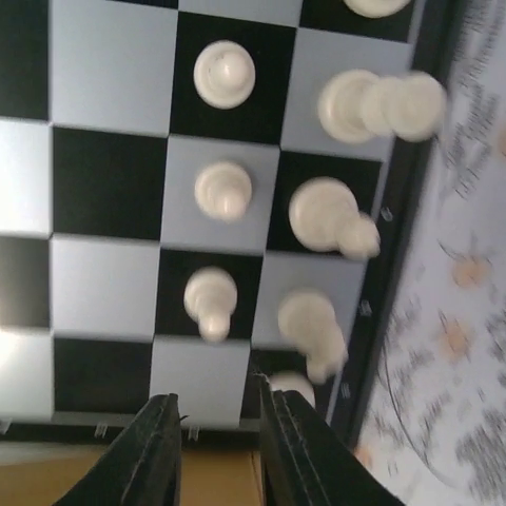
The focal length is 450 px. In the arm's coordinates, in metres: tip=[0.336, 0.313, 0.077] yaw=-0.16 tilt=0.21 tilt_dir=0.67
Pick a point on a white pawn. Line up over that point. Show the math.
White pawn: at (211, 292)
Spot straight below the gripper: (211, 329)
Offset right in the picture ≈ 0.000 m
Offset up in the picture ≈ 0.011 m
Picture right, in the arm's axes = (cos(yaw), sin(yaw)) = (cos(-0.16), sin(-0.16)) = (0.987, -0.159)
Picture up, in the arm's axes = (-sin(yaw), cos(yaw)) = (0.159, 0.987)
Move = offset right × picture right + offset up × picture up = 0.000 × (0.987, -0.159) + 0.011 × (0.159, 0.987) = (0.002, 0.011) m
Target = tip + move = (0.336, 0.313) + (0.002, 0.011) = (0.338, 0.324) m
Distance to move = √(0.002² + 0.011²) = 0.011 m
Already lined up (within 0.02 m)? 0.011 < 0.02, so yes
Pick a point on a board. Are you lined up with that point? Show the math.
Board: at (0, 132)
Spot straight below the gripper: (211, 329)
Offset right in the picture ≈ -0.055 m
Offset up in the picture ≈ 0.058 m
Picture right, in the arm's axes = (cos(yaw), sin(yaw)) = (cos(-0.16), sin(-0.16)) = (0.987, -0.159)
Picture up, in the arm's axes = (-sin(yaw), cos(yaw)) = (0.159, 0.987)
Move = offset right × picture right + offset up × picture up = -0.055 × (0.987, -0.159) + 0.058 × (0.159, 0.987) = (-0.045, 0.066) m
Target = tip + move = (0.336, 0.313) + (-0.045, 0.066) = (0.291, 0.379) m
Distance to move = √((-0.045)² + 0.066²) = 0.080 m
Lined up (within 0.02 m)? 0.080 ≥ 0.02, so no
